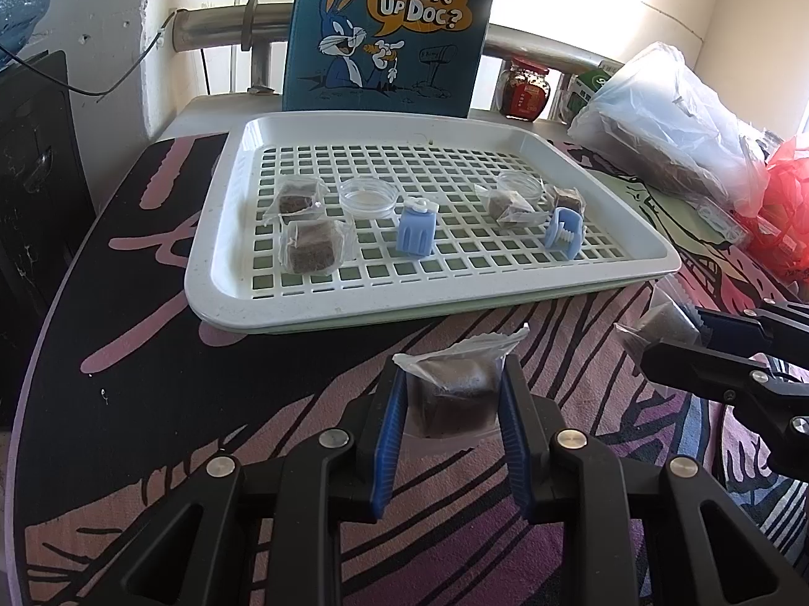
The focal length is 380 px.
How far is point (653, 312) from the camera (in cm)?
14.4
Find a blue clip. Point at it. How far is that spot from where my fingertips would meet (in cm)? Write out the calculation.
Where the fingertips would meet: at (447, 367), depth ≈ 13.1 cm
Blue clip: at (564, 234), depth ≈ 25.6 cm
Forward = object depth − fingertip depth = 25.6 − 13.1 = 12.5 cm
Right of the fingertips ≈ 8.1 cm
Down from the fingertips ≈ -5.8 cm
Distance = √(forward² + right² + down²) = √(12.5² + 8.1² + (-5.8)²) = 16.0 cm
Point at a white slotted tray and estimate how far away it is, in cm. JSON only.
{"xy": [220, 293], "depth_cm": 13.7}
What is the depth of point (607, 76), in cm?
57.4
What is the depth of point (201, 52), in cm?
46.7
